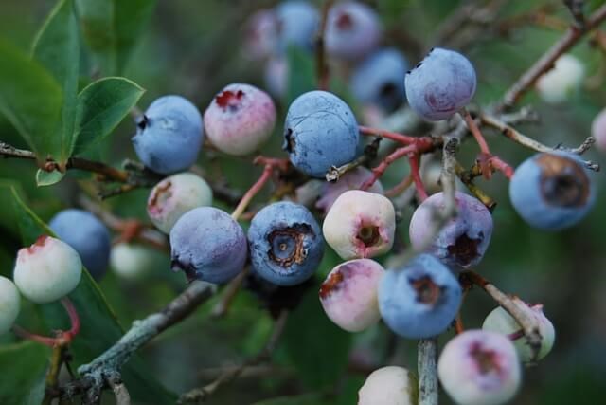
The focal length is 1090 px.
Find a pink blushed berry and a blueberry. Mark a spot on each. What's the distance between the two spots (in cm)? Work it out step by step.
Pink blushed berry: at (240, 119), depth ~ 16.0 cm
Blueberry: at (551, 191), depth ~ 13.2 cm
Offset in the image plane ~ 4.1 cm
Depth offset = 16.0 - 13.2 = 2.8 cm
Total distance = sqrt(offset in the image plane**2 + depth offset**2) = sqrt(4.1**2 + 2.8**2) = 5.0 cm
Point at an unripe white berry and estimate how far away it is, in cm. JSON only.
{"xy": [360, 225], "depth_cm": 14.1}
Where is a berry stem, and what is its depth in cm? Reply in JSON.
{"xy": [259, 182], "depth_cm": 15.5}
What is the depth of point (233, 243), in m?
0.146
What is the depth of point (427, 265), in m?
0.131
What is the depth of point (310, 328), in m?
0.192
